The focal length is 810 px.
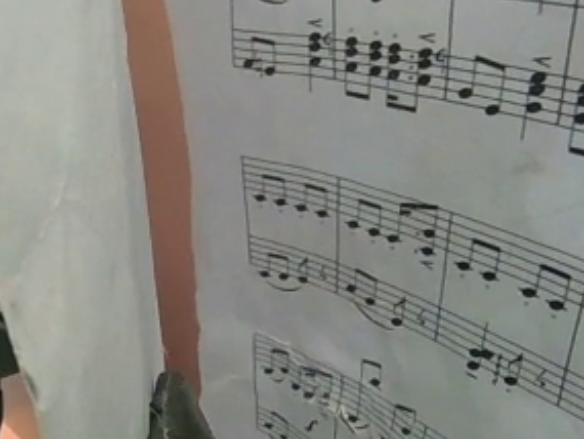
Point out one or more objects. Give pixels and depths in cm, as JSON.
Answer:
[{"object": "sheet-music page", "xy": [451, 136], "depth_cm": 12.8}]

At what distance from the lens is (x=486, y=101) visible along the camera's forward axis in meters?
0.122

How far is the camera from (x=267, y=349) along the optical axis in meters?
0.176

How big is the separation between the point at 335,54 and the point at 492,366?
0.189 feet

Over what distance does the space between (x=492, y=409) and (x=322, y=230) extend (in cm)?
4.4

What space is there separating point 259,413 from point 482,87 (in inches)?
3.77

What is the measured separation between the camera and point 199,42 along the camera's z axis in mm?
161

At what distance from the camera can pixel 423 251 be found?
0.453 feet

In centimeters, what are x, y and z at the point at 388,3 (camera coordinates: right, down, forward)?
(1.4, -3.3, 13.0)

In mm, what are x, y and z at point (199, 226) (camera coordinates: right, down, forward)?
(-21, 2, 178)

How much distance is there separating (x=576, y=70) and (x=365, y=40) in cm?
3.5

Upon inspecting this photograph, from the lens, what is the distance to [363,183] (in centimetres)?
14.3

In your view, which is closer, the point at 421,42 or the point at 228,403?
the point at 421,42

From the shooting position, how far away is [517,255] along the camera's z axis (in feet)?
0.411

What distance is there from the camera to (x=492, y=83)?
0.397 feet

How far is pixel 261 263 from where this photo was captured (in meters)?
0.168

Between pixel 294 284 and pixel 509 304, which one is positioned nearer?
pixel 509 304

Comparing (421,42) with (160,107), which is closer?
(421,42)
